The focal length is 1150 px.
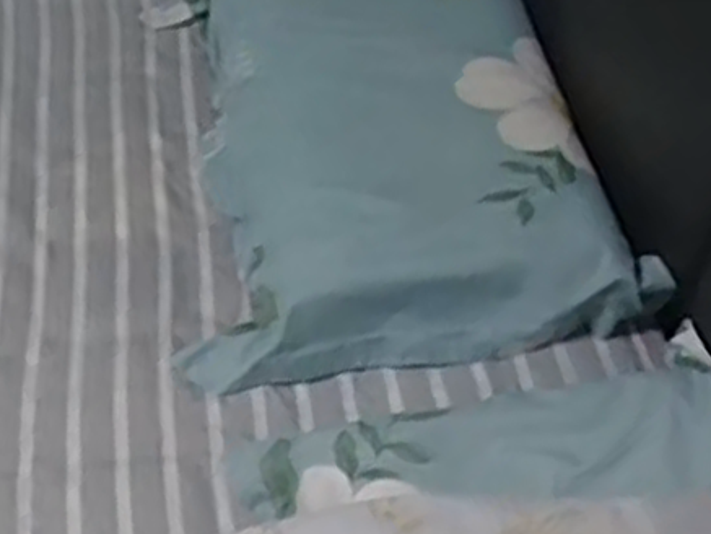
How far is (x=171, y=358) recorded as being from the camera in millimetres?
1151

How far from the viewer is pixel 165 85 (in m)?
1.435

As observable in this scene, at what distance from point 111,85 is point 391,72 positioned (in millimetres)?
380

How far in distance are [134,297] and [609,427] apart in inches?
20.49

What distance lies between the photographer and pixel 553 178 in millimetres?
1180

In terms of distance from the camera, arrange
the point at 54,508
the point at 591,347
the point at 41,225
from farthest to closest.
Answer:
the point at 41,225
the point at 591,347
the point at 54,508

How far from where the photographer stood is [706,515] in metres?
0.892

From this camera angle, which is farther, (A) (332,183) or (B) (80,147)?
(B) (80,147)

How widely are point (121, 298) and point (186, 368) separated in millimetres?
126

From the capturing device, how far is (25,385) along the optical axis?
1.128 meters

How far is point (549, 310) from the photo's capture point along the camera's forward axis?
3.655 ft

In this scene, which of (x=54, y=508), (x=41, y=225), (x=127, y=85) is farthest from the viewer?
(x=127, y=85)

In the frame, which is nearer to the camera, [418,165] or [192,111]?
[418,165]

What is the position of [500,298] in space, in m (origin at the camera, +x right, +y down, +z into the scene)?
(0.142, 0.031, 1.126)

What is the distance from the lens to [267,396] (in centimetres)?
110.9

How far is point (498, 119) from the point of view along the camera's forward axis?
124.7 centimetres

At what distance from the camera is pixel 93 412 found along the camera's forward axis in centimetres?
110.5

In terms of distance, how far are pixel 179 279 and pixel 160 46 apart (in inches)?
15.59

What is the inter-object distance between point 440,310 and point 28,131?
57.1 cm

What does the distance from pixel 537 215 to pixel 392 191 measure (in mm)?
160

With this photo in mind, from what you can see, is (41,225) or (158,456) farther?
(41,225)

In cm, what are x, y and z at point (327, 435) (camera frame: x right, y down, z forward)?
(-2.3, 14.2, 97.2)

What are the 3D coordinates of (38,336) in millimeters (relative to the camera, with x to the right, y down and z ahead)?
(-322, 70, 1173)
